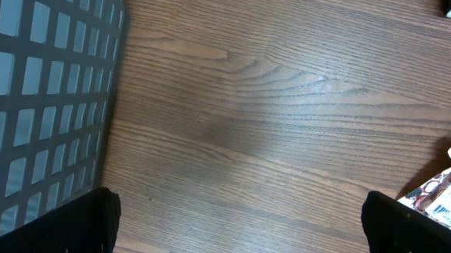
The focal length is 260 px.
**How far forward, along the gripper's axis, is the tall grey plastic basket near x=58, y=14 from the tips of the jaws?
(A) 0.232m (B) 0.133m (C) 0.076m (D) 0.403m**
(B) 0.133m

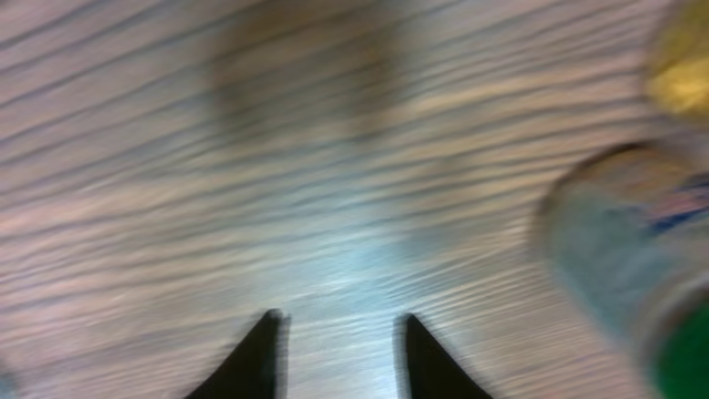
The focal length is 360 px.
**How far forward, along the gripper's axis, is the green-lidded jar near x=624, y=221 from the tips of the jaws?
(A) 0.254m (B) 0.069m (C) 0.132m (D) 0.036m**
(D) 0.036m

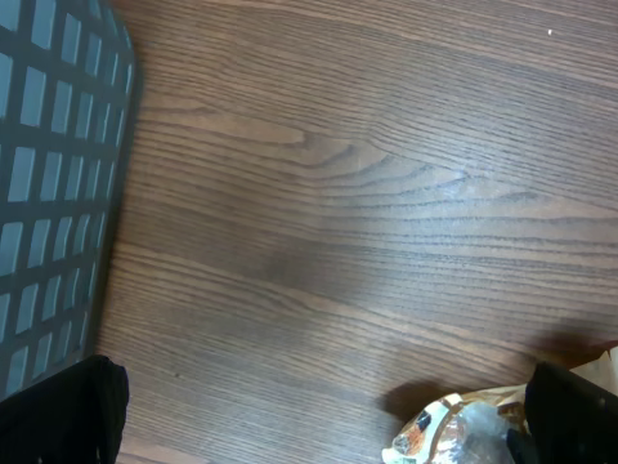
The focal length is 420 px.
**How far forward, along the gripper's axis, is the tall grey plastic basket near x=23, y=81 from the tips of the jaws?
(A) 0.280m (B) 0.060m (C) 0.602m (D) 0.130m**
(D) 0.130m

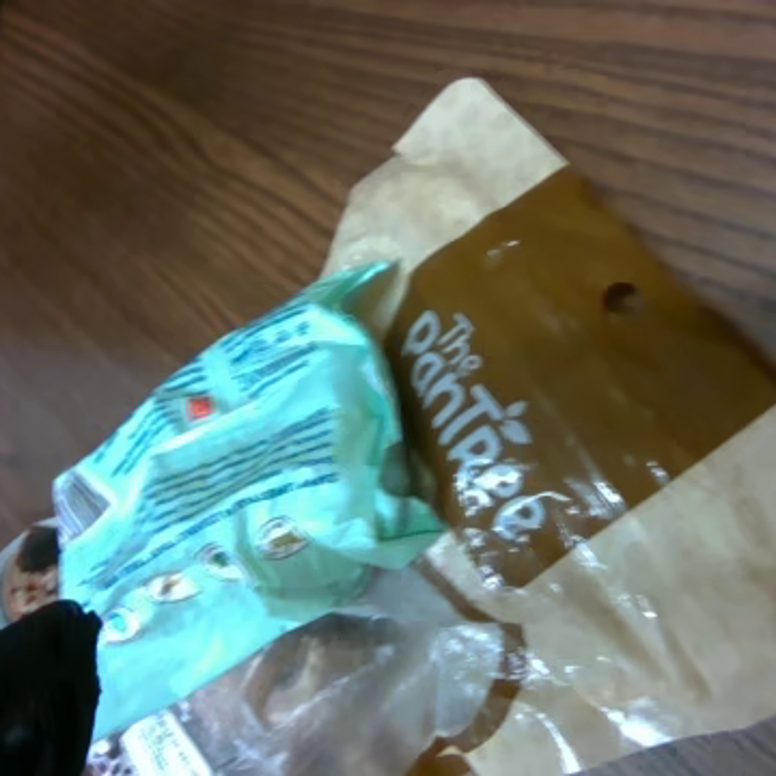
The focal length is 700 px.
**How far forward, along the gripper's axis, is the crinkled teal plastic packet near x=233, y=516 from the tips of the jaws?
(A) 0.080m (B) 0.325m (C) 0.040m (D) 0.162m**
(C) 0.040m

